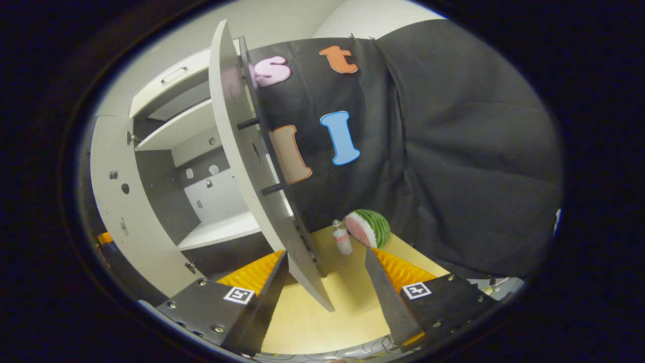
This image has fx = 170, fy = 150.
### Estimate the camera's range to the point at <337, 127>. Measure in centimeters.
80.4 centimeters

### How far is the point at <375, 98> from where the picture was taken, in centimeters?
75.8 centimeters

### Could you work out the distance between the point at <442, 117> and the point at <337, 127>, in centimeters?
56.2 centimeters

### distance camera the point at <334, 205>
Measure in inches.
40.0 inches

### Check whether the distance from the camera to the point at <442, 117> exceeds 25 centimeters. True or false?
true

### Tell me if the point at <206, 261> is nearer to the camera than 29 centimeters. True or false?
false

